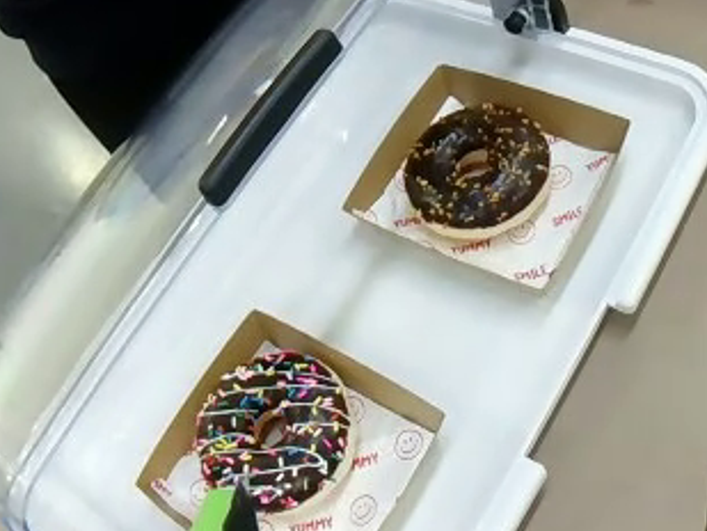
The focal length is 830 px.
### Is it the sprinkled donut at x=273, y=433 or the point at x=156, y=243 that's closer to the camera? Tell me briefly.
Going with the point at x=156, y=243.

### closer one? the point at x=504, y=214 / the point at x=28, y=415
Answer in a sentence.
The point at x=28, y=415 is closer to the camera.

### Depth-wise, the point at x=28, y=172 or the point at x=547, y=493: which comes first? Answer in a sentence.
The point at x=547, y=493 is closest.

### If I'm looking through this camera, how far away is the point at x=156, y=191? Answer in a sentence.
It's about 379 mm away.

### Depth of the point at x=362, y=21 from the viewer? Answer in a sentence.
It's 381 mm away.

### How far does the sprinkled donut at x=273, y=433 sit from the point at x=28, y=415? Tell me briefly.
145 mm

